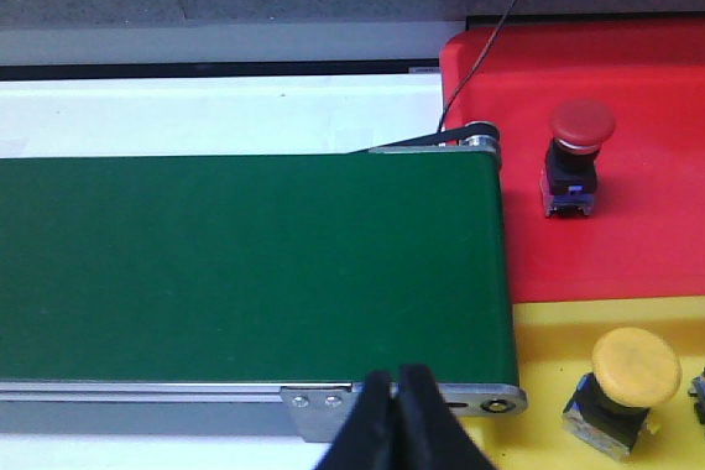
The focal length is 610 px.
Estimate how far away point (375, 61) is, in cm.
52.8
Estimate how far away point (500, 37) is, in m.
0.486
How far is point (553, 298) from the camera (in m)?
0.344
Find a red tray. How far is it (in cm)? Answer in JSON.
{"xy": [690, 220], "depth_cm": 40.3}
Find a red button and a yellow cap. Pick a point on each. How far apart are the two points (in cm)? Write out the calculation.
Red button: pixel (581, 123), depth ~ 35.8 cm
Yellow cap: pixel (636, 366), depth ~ 26.7 cm
Gap in the image plane ~ 12.5 cm
Depth gap = 35.8 - 26.7 = 9.1 cm
Total distance = sqrt(gap in the image plane**2 + depth gap**2) = sqrt(12.5**2 + 9.1**2) = 15.5 cm
